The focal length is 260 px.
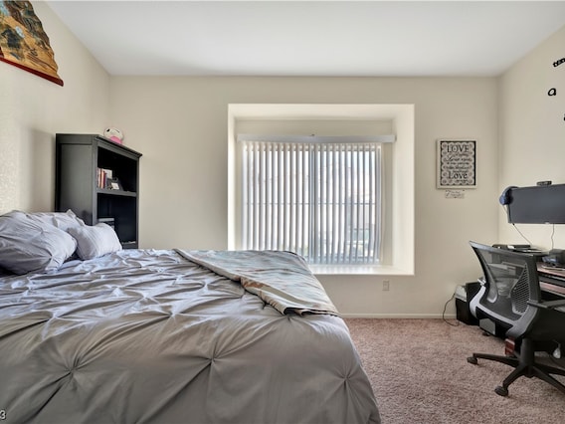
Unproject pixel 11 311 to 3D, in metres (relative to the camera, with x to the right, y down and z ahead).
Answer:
(-0.93, 0.34, 0.85)

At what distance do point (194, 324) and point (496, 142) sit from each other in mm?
3727

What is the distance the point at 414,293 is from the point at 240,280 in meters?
2.50

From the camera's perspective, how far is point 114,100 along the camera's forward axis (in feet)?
9.63

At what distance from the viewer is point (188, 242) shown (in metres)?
2.99

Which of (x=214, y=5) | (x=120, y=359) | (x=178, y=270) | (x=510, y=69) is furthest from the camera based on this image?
(x=510, y=69)

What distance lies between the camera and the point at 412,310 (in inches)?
119

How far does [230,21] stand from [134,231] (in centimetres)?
226

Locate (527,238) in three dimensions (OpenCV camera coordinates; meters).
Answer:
(2.42, 0.26, 2.71)

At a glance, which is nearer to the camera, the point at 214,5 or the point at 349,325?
the point at 214,5

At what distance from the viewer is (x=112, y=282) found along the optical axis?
125 cm

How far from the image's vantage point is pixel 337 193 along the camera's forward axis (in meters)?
3.49

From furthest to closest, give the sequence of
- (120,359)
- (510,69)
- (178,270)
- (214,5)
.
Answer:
(510,69) → (214,5) → (178,270) → (120,359)

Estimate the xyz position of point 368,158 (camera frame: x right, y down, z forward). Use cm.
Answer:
(113, -71, 351)

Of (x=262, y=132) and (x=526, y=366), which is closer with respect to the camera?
(x=526, y=366)

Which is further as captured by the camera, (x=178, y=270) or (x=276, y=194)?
(x=276, y=194)

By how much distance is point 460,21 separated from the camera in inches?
87.7

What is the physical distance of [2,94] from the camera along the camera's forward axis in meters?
1.63

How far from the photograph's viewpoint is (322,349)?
0.78m

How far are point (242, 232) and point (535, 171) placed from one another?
3.15 metres

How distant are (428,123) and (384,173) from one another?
75 cm

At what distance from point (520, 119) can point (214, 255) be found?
10.9 feet

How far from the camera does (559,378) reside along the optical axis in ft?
6.43
